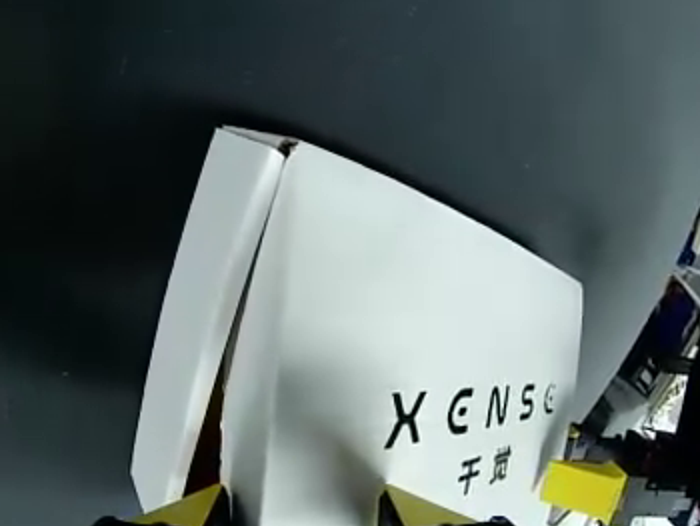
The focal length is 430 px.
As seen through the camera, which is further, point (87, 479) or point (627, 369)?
point (627, 369)

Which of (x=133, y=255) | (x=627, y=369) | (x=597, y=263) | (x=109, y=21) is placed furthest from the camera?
(x=627, y=369)

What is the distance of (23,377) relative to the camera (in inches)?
4.07

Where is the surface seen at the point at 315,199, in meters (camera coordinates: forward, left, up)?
(0.094, 0.008, 0.014)

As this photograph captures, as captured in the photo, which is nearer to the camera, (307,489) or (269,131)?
(307,489)

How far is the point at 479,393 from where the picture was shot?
5.63 inches

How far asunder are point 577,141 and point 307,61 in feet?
0.58

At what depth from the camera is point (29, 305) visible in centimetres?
9.8

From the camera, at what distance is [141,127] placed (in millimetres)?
101

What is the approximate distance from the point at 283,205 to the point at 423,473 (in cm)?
9.5

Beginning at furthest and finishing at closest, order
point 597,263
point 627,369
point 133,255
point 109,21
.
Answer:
point 627,369, point 597,263, point 133,255, point 109,21

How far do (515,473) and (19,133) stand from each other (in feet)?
0.76

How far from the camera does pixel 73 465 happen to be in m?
0.13

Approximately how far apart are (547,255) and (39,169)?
0.865 ft

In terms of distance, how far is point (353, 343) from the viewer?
0.335ft

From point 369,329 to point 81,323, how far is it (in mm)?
88

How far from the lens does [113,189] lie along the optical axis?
0.338ft

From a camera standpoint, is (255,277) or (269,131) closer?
(255,277)

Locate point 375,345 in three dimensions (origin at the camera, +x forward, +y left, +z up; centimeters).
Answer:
(10.7, -0.7, -2.1)

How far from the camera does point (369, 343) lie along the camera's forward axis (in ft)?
0.35

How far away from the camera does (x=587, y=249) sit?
28.6cm

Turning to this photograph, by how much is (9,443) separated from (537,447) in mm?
241

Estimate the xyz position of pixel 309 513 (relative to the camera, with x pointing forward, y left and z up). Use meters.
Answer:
(0.095, 0.010, -0.064)
